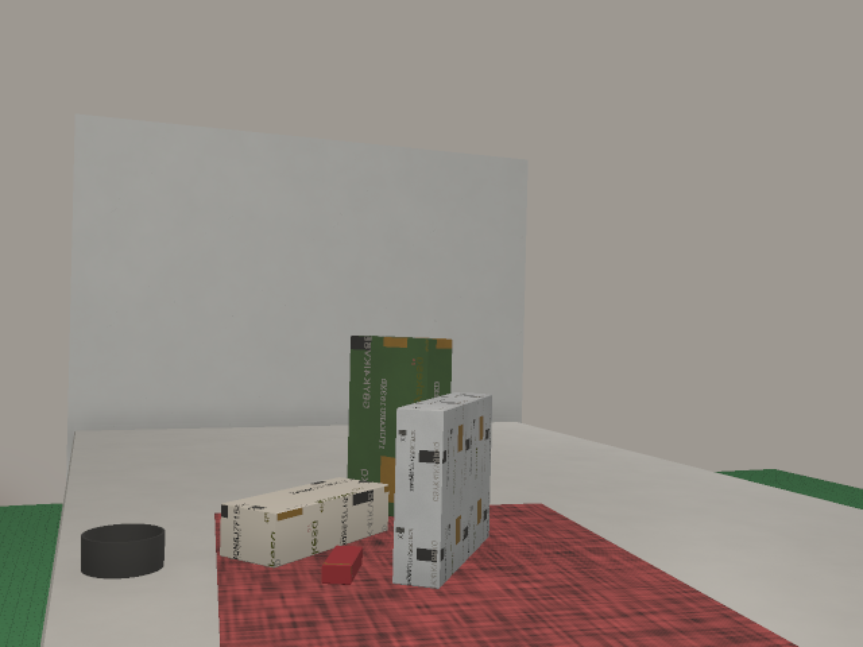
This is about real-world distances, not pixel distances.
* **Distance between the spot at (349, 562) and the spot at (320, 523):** 7.9 centimeters
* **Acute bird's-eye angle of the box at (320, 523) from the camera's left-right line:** 58 degrees
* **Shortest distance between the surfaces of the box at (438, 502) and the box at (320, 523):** 5.3 centimeters
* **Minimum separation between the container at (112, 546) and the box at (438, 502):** 16.8 centimeters
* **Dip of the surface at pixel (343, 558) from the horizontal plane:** 1 degree
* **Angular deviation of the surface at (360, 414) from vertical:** 0 degrees
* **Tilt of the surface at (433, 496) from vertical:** 0 degrees
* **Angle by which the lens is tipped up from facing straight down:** 90 degrees
